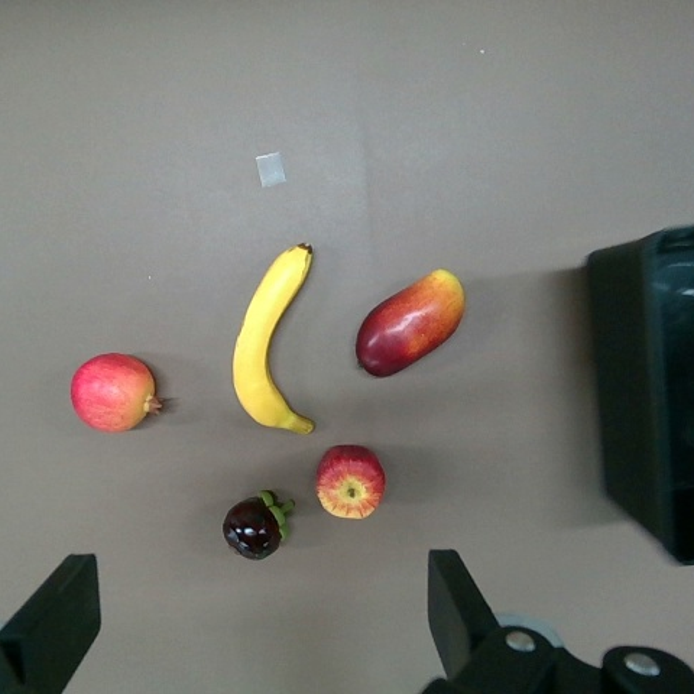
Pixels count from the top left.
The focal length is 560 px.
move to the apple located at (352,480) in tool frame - 6 centimeters to the right, 9 centimeters down, 37 centimeters forward
